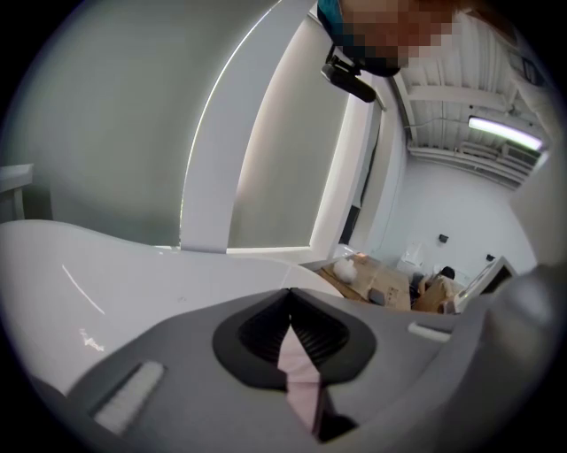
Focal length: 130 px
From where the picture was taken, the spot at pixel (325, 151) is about 37 inches away.
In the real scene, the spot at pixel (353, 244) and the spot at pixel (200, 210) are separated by 68 inches, point to point.
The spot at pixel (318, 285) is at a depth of 22 inches.
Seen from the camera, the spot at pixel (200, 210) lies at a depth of 18 inches.
